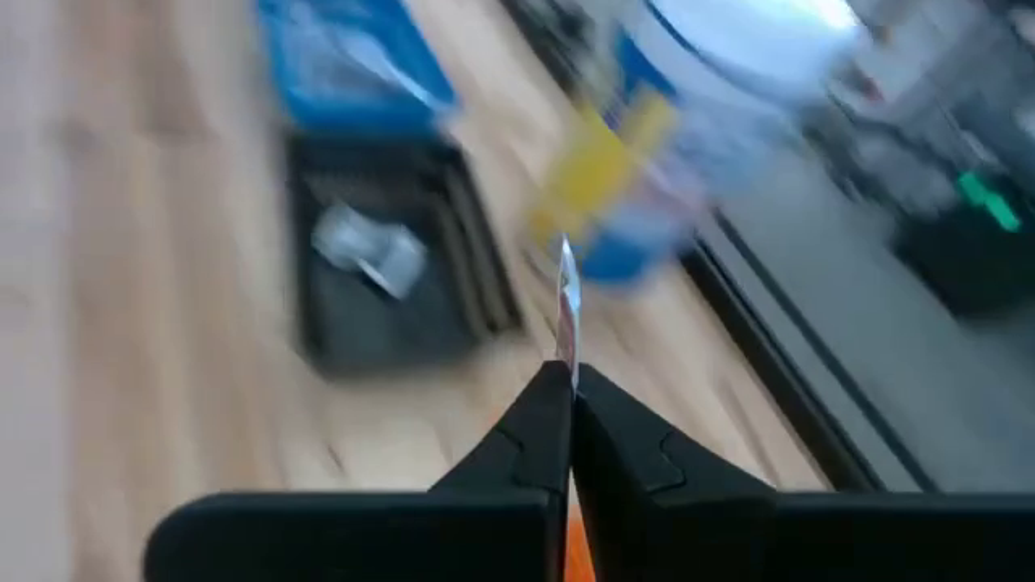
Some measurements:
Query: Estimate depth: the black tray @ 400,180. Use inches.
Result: 13.7 in
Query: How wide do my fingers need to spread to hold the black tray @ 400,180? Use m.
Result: 0.115 m
